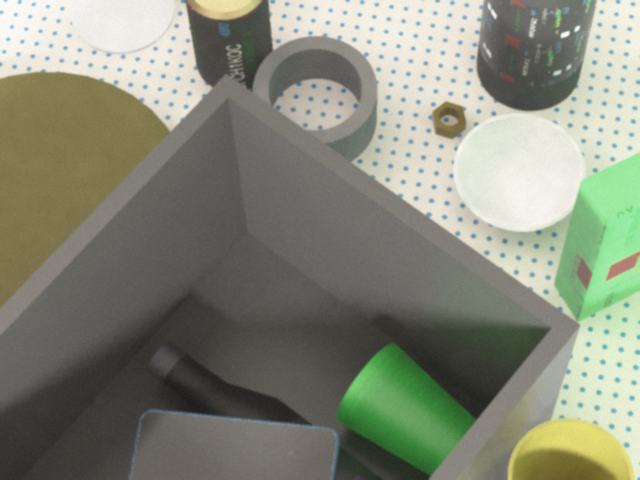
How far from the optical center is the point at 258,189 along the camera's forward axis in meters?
1.243

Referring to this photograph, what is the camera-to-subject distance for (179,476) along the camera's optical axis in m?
1.190

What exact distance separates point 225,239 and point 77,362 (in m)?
0.168

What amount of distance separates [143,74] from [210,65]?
0.076 m

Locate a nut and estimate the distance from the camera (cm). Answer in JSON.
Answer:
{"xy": [449, 111], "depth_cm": 137.6}

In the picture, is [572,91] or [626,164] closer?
[626,164]

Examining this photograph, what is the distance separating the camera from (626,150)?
1364mm

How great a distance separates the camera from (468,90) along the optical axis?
139.2 centimetres

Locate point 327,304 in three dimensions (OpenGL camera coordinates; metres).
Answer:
(0.006, -0.051, -1.309)

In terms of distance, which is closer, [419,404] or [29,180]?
[419,404]

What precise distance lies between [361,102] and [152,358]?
27.0 centimetres

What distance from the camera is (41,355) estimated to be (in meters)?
1.144

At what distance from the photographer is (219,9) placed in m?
1.287

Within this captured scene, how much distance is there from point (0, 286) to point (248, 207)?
21.1cm

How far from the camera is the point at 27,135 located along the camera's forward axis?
1.379 metres

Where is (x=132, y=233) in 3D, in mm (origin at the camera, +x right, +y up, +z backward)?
(-130, 4, -1147)

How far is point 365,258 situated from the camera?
1199 millimetres

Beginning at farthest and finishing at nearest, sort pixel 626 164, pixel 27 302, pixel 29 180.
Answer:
pixel 29 180 > pixel 626 164 > pixel 27 302
